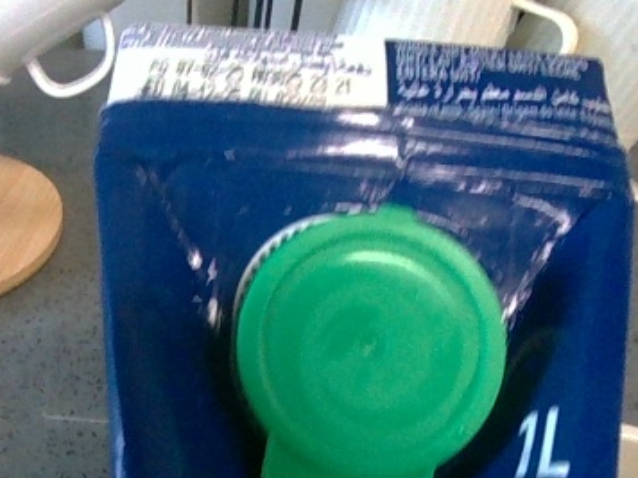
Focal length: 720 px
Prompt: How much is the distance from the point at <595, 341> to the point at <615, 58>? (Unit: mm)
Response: around 282 mm

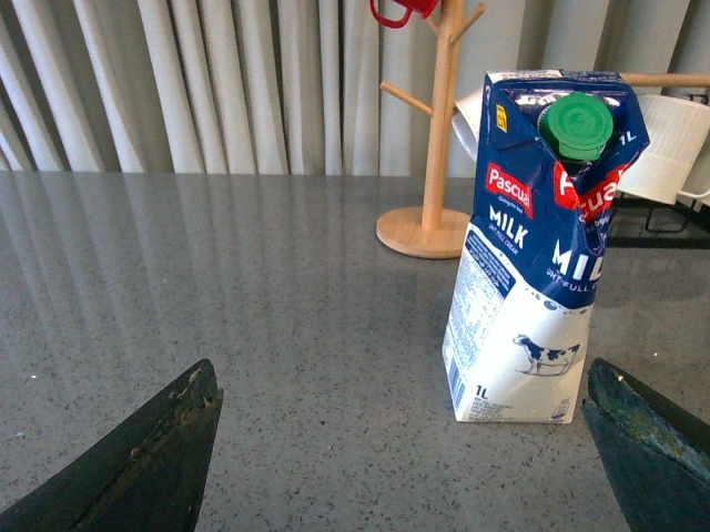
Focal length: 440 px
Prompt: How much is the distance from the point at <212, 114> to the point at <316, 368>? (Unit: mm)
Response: around 529 mm

